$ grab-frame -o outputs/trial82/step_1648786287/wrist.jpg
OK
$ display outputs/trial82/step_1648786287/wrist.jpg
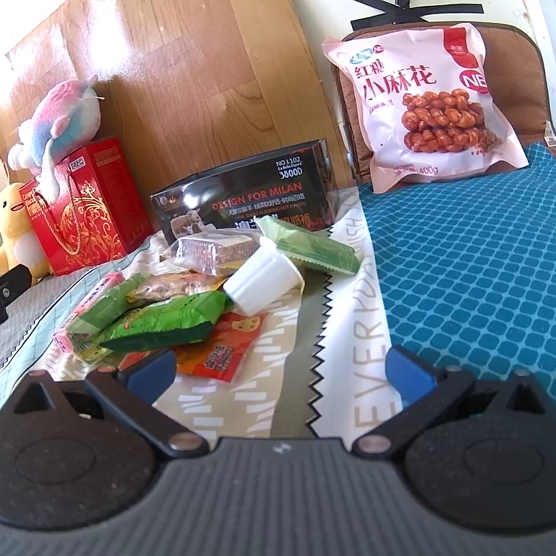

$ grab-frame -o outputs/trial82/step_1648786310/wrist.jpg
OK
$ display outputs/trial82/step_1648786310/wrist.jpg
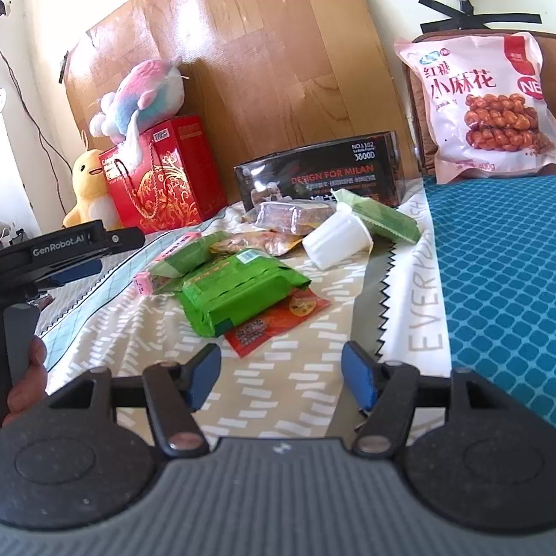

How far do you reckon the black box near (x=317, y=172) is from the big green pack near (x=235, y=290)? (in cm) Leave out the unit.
20.8
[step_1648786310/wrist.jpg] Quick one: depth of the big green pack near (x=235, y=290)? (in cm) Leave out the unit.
19.8
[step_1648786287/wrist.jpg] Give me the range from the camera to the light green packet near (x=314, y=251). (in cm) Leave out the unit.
20.5
